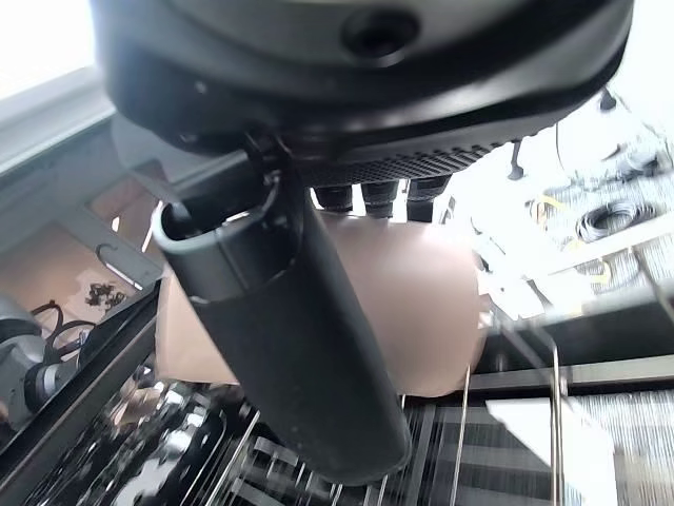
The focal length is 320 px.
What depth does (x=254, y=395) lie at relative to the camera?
0.07m

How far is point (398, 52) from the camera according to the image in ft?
0.15

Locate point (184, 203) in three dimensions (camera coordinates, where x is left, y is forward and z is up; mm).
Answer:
(27, 58, 11)

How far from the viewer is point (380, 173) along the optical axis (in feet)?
0.25

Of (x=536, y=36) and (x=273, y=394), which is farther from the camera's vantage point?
(x=273, y=394)

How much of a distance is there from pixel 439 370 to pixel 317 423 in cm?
4.6

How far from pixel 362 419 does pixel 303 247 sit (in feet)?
0.15

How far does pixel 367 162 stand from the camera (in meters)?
0.07

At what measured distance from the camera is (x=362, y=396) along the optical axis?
77 millimetres

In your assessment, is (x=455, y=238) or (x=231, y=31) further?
(x=455, y=238)

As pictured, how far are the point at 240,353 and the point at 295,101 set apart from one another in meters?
0.05

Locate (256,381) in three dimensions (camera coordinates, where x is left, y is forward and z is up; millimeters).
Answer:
(18, 71, -26)

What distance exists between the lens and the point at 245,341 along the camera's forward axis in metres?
0.07

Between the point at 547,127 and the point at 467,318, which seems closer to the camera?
the point at 547,127

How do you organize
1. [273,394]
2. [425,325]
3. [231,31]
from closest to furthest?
[231,31], [273,394], [425,325]

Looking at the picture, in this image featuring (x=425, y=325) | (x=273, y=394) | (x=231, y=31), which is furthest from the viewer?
(x=425, y=325)

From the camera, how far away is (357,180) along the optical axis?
7.9 cm

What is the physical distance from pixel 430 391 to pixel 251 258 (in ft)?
0.25

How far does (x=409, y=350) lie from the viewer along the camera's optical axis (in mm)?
100

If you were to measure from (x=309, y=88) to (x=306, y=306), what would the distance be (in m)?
0.04

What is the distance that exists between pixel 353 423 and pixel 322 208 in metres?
0.07

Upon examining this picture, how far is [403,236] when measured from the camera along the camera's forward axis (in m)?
0.10

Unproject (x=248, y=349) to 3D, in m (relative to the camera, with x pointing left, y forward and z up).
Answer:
(0.018, 0.066, -0.018)
